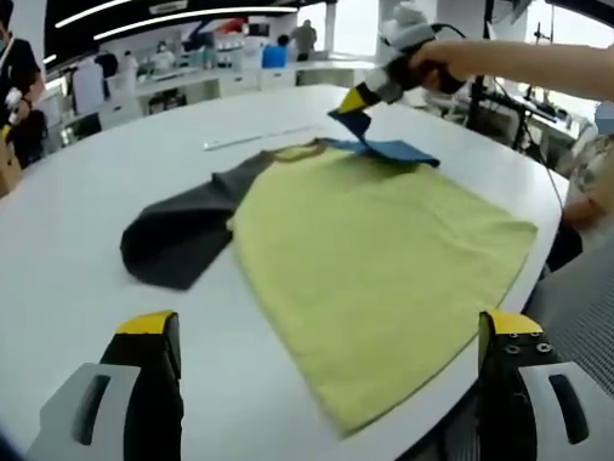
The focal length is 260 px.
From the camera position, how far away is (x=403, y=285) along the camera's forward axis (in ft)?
0.767

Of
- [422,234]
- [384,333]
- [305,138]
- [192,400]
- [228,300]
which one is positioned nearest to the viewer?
[192,400]

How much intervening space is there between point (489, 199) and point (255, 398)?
42.4cm

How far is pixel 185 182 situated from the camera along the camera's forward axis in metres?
0.397

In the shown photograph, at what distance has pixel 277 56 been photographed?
7.303 feet

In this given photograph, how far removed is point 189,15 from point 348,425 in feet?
23.633

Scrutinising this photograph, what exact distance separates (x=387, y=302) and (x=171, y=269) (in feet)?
0.724

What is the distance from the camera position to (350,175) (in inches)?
15.64

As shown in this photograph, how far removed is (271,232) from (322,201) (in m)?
0.087

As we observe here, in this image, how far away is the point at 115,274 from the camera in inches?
9.42

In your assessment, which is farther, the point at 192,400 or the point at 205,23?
the point at 205,23

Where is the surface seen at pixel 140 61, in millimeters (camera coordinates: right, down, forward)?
(-4068, -3794, 4124)

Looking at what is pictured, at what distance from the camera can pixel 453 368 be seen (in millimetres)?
162

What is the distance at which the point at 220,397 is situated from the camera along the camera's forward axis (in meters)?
0.155

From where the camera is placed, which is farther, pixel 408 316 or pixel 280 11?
pixel 280 11

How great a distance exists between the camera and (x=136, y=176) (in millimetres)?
426

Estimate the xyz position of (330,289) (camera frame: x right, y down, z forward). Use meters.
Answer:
(0.021, 0.055, 0.236)

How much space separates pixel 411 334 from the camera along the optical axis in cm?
19.3

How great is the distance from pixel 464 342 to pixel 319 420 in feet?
0.443

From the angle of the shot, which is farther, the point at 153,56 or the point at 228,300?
the point at 153,56

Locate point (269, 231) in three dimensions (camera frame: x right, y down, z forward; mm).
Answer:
(-43, 1, 298)

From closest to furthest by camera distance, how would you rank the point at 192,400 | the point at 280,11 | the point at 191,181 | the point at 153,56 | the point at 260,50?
1. the point at 192,400
2. the point at 191,181
3. the point at 260,50
4. the point at 153,56
5. the point at 280,11

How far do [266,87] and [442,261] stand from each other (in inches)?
98.11
